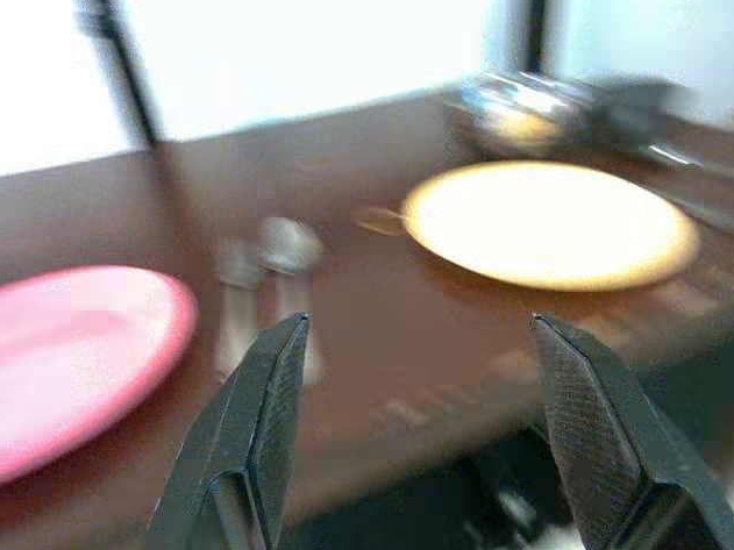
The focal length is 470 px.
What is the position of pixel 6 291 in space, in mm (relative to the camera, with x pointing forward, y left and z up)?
(365, 278, -12)

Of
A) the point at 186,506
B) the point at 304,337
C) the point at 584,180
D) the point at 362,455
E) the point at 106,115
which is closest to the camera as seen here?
the point at 186,506

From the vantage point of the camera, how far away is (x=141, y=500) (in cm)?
22.4

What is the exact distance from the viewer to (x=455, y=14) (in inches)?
32.20

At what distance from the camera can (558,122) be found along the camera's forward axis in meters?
0.506

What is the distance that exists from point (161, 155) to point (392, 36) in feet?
1.417

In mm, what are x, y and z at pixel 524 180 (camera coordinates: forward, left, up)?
(463, -155, 93)

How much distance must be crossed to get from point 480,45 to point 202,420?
0.922 m

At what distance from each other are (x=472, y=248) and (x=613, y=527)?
0.312 m

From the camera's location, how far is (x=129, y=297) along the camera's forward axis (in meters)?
0.344

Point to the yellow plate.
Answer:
[550, 221]

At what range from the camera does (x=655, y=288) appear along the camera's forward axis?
0.321 metres

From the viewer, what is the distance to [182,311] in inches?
13.40

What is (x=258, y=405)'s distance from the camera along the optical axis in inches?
2.97

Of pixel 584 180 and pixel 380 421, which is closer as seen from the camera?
pixel 380 421

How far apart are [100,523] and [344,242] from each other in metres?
0.269

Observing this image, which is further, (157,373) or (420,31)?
(420,31)

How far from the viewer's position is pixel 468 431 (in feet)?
0.818
